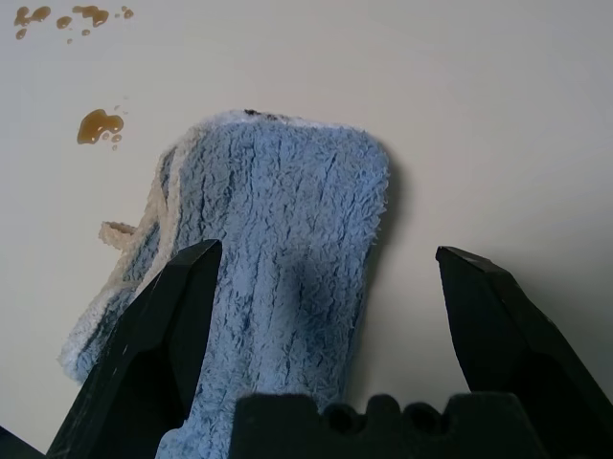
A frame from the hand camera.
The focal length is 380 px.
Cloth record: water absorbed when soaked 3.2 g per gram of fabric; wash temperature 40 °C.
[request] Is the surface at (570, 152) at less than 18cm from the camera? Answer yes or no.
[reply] yes
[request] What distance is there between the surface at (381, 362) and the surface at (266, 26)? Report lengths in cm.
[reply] 19.3
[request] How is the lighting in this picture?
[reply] The lighting is dim and uneven, with soft shadows on the right side.
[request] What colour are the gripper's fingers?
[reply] Black
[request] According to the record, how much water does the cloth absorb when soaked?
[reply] The cloth absorbs 3.2 g of water per gram of fabric.
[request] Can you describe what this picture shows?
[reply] A robot gripper's two black fingers are over a pale surface with a fluffy blue cloth with a cream edge and some brownish liquid spills on it.
